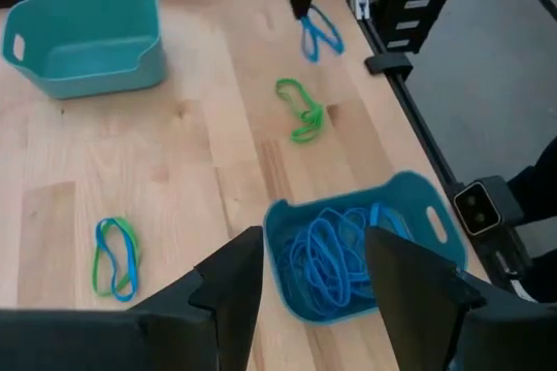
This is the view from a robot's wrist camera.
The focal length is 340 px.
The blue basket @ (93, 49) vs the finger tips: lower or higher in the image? higher
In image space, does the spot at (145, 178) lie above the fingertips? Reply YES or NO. YES
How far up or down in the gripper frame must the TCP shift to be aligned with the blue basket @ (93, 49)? 3.0 inches up
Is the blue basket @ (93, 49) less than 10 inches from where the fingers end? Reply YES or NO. NO
